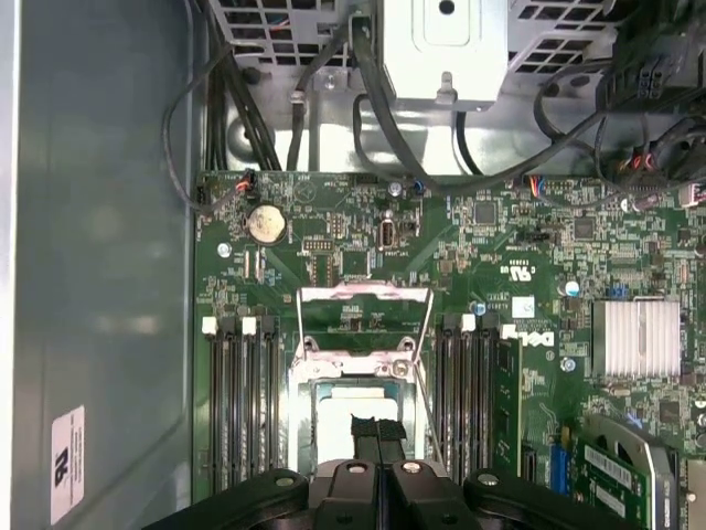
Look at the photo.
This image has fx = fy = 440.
- Which of the spot at x=329, y=402 and the spot at x=127, y=347 is the camera farther from?
1: the spot at x=127, y=347
2: the spot at x=329, y=402
- 2
- From where the camera is, is the spot at x=158, y=188 the more distant one compared to the spot at x=132, y=114?
1: No
2: Yes
- 2
- i need the depth for the spot at x=117, y=149
1: 6.4 inches
2: 3.8 inches
- 1
- how far is it the spot at x=212, y=265 to the spot at x=158, y=188
1: 2.3 inches
2: 3.6 inches
- 1
- What is the distance between the camera and the spot at x=212, y=265?
1: 29.8 inches
2: 17.0 inches
3: 9.7 inches
4: 5.5 inches
- 3
